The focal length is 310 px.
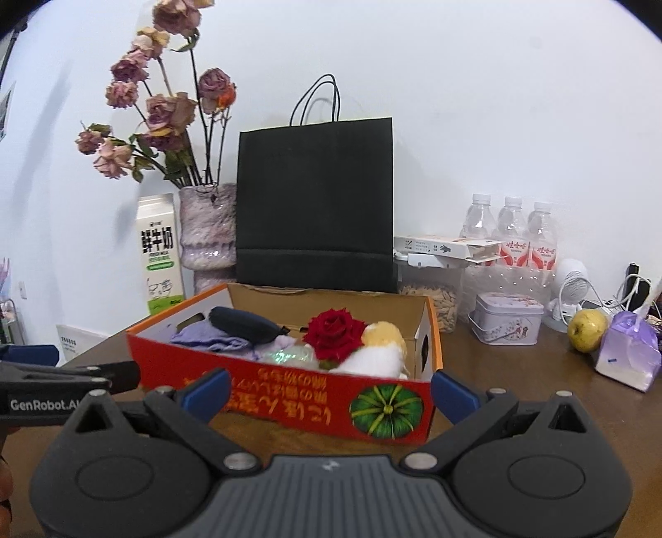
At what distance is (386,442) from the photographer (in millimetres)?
241

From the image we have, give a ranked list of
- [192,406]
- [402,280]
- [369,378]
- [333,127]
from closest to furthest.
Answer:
[192,406] → [369,378] → [333,127] → [402,280]

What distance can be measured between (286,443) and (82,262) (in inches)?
36.84

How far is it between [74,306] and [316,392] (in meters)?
1.059

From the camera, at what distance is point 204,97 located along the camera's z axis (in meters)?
0.356

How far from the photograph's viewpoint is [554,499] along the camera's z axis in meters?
0.036

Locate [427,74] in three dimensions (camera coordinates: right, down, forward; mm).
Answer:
(176, -414, 436)

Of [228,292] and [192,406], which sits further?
[228,292]

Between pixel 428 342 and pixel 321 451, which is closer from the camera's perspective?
pixel 321 451

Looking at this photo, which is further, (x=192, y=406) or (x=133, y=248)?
(x=133, y=248)

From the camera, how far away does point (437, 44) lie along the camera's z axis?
0.408 metres

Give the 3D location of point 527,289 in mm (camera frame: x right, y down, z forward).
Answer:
(345, -16, 466)

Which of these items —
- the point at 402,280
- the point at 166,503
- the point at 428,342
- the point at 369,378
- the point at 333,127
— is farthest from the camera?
the point at 402,280

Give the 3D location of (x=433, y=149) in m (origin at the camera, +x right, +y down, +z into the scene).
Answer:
(0.181, -0.267, 0.482)

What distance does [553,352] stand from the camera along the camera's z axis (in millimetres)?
376

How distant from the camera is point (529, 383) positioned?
0.312 meters

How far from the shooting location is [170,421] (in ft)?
0.218

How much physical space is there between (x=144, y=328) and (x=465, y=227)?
1.701 feet

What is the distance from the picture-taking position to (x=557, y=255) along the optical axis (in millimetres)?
478

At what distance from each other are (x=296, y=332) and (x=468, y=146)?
1.462 ft

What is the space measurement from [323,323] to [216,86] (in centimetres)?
37.2

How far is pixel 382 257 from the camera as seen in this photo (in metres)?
0.438

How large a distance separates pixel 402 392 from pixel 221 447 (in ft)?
0.604
